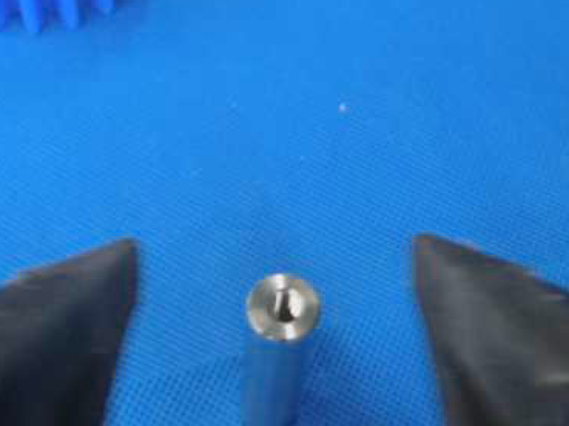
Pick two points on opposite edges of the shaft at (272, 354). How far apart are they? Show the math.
Physical size ≈ 1.1 cm
Edge pixels: (246, 353), (311, 356)
Apparent size = sqrt((311 - 246)^2 + (356 - 353)^2) = 65 px
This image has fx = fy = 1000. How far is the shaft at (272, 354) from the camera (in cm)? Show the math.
Depth = focal length * physical size / apparent size = 1000 * 1.1 / 65 = 16.9 cm
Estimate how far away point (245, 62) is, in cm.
25.1
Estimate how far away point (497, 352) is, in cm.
11.3
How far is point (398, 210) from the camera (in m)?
0.230
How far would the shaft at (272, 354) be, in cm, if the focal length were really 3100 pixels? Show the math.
Depth = focal length * physical size / apparent size = 3100 * 1.1 / 65 = 52.5 cm
